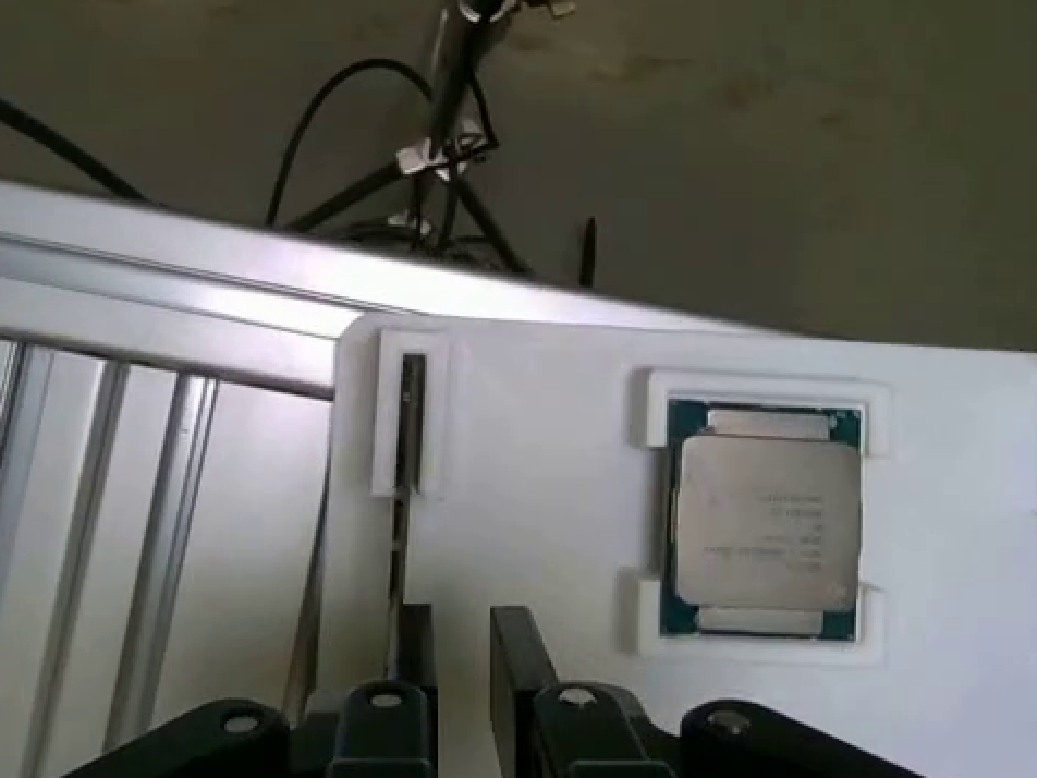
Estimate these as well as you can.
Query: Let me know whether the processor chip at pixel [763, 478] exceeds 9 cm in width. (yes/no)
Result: No.
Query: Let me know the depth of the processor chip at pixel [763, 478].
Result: Approximately 19.2 cm.
